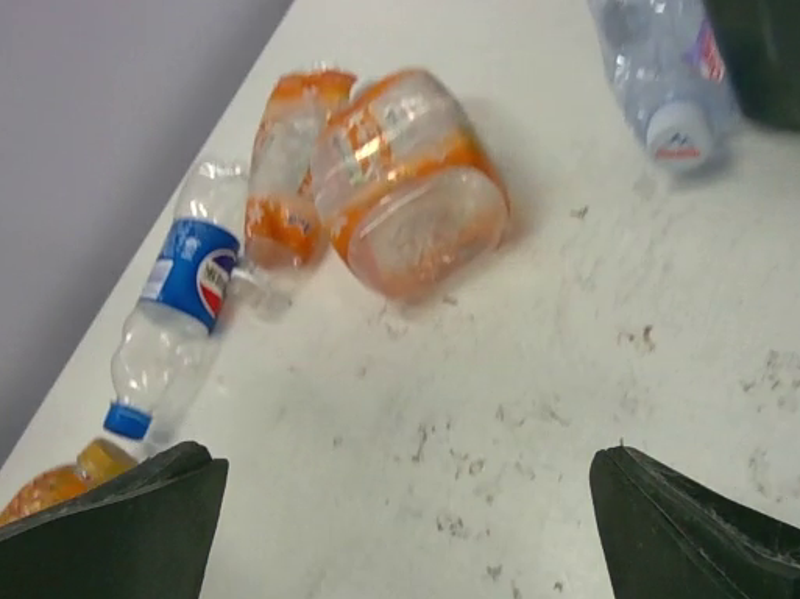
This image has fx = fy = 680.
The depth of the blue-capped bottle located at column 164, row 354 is 0.516 metres.
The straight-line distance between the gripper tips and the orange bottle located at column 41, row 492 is 0.406 metres.
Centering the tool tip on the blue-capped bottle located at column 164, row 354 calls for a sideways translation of 0.191 metres left.
